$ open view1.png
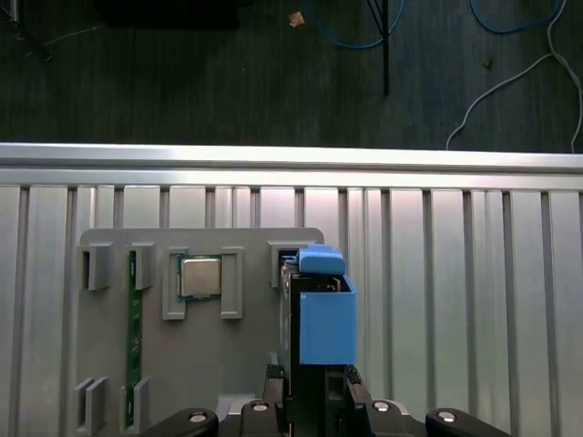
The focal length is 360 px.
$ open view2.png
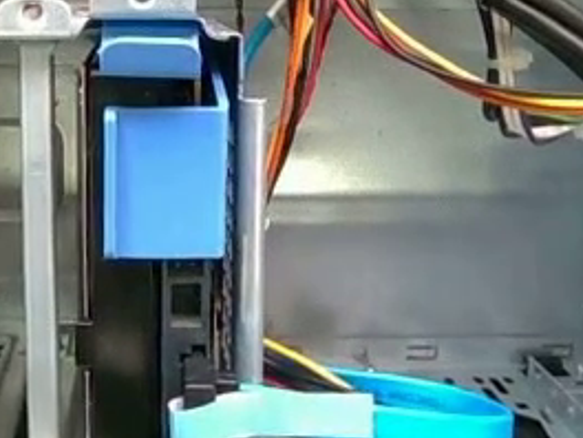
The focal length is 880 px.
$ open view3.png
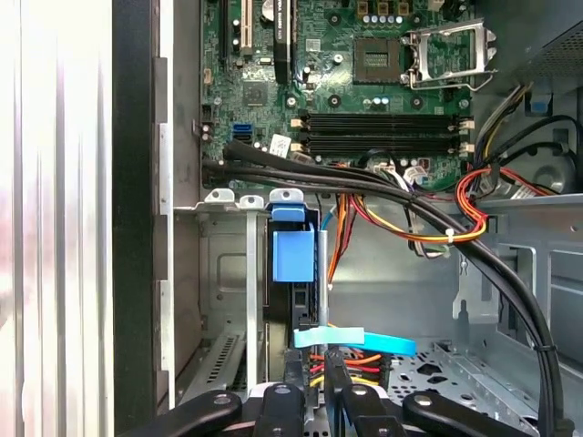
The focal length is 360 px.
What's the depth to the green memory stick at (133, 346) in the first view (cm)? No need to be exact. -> 28
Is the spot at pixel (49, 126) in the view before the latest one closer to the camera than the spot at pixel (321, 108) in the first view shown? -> yep
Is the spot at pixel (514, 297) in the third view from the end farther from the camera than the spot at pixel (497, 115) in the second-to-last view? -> yep
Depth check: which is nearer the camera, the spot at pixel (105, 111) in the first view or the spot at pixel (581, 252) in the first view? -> spot at pixel (581, 252) in the first view
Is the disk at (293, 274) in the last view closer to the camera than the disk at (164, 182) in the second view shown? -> nope
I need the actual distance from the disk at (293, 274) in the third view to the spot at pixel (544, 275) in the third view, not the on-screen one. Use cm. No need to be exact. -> 17
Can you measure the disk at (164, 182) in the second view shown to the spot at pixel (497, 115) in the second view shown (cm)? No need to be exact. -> 14
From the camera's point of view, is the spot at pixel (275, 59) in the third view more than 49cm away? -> nope
